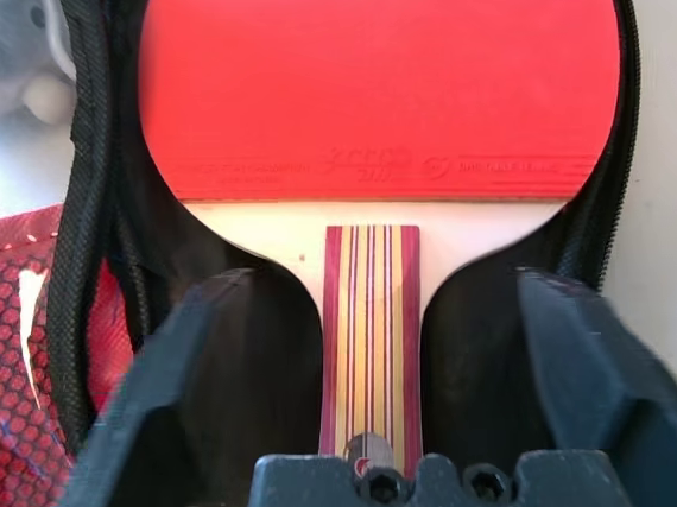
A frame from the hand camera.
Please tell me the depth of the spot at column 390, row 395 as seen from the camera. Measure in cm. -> 10.8 cm.
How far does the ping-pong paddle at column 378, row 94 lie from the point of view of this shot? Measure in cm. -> 12.7 cm.
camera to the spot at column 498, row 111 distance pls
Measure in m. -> 0.123 m.
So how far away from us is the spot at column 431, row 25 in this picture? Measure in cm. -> 12.8 cm.
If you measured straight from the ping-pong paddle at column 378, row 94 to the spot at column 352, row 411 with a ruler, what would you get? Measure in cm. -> 8.3 cm.
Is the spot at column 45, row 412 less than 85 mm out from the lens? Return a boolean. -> False
